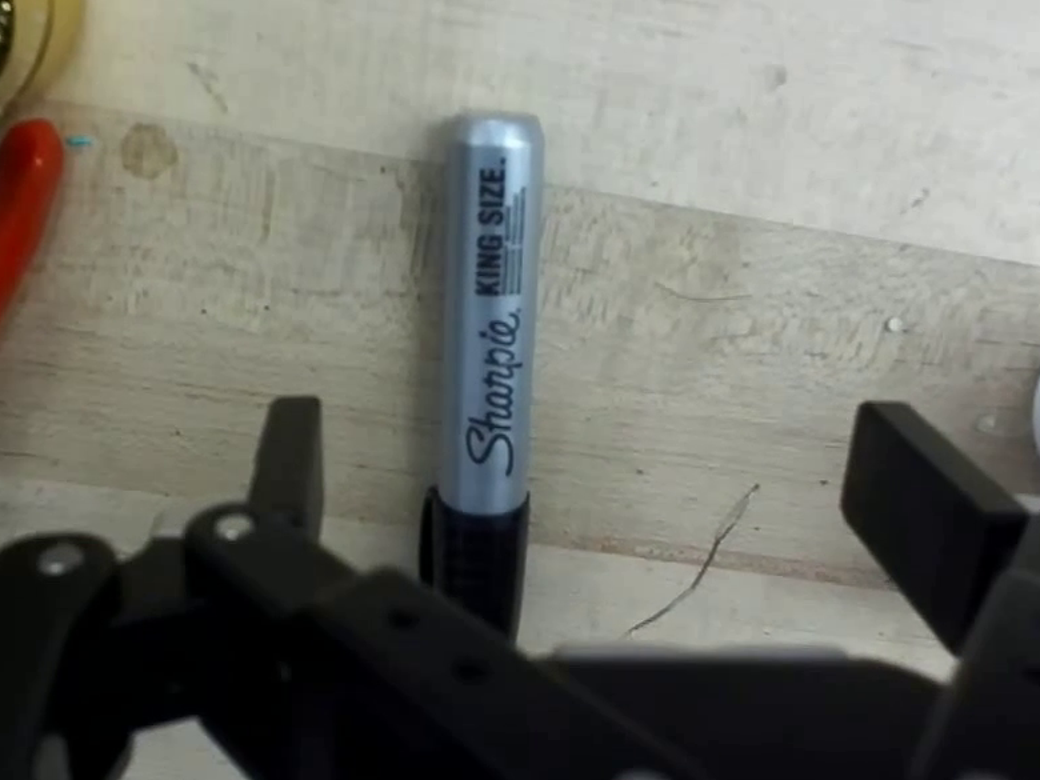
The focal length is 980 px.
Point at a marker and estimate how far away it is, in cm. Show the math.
Pixel: (479, 499)
Edges: (443, 369), (532, 375)
Apparent size = sqrt((532 - 443)**2 + (375 - 369)**2) = 89 px
Actual size ~ 2.0 cm
Distance = focal length * actual size / apparent size = 980 * 2.0 / 89 = 22.0 cm
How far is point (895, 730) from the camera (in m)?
0.086
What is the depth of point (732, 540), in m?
0.256
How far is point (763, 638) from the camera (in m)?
0.267
